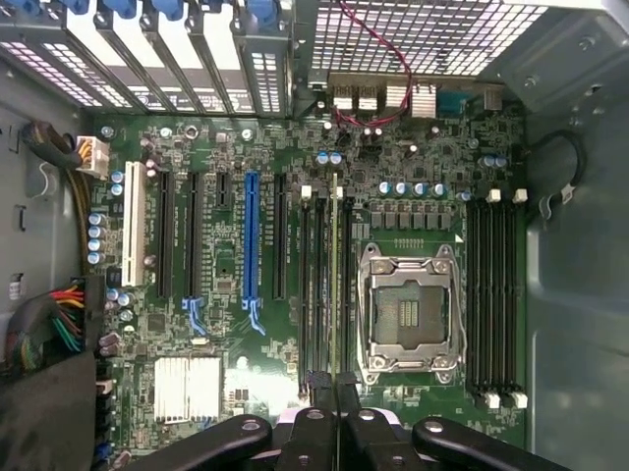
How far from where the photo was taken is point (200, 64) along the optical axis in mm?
208

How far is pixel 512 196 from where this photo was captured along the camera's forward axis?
0.916 feet

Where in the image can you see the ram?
(334, 285)

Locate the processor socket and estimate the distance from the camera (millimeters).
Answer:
(408,309), 286 millimeters

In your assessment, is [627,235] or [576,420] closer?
[627,235]

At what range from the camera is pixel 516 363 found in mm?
289

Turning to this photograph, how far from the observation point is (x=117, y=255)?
0.28m

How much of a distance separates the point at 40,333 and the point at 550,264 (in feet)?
1.09

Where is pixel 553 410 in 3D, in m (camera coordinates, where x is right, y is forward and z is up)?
(0.165, 0.263, -0.118)

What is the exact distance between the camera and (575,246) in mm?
249

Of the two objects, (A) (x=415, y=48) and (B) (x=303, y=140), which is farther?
(B) (x=303, y=140)

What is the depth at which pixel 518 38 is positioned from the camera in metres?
0.21

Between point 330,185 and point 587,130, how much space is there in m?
0.17

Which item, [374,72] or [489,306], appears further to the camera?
[489,306]

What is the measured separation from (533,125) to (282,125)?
0.620 feet

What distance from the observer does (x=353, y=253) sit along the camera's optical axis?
0.940 ft

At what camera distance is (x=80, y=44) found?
0.615 feet

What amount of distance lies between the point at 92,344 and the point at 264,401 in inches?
4.91

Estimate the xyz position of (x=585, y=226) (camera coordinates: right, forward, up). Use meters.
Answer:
(0.170, 0.240, 0.009)
